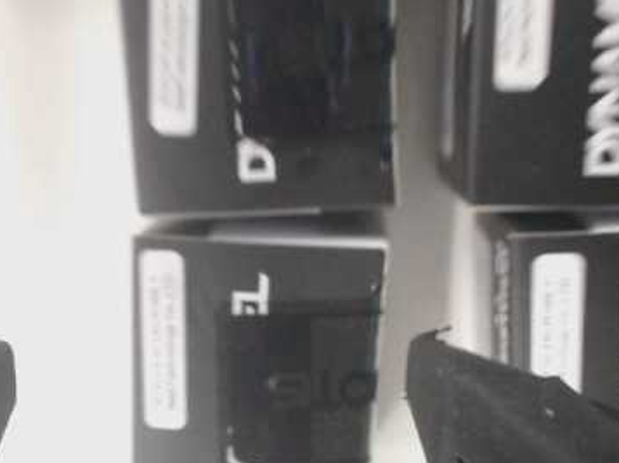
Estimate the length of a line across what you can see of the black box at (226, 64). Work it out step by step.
Physical size ~ 4.6 cm
Opposite edges: (129, 64), (392, 64)
Size in pixels = 392 - 129 = 263 px
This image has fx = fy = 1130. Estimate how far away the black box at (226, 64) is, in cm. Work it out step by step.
Depth = focal length * physical size / size in pixels = 1130 * 4.6 / 263 = 19.8 cm
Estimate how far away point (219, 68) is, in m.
0.197
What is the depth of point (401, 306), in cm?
25.5
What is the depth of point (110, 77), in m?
0.253
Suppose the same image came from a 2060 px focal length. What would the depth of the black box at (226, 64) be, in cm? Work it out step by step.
Depth = focal length * physical size / size in pixels = 2060 * 4.6 / 263 = 36.0 cm
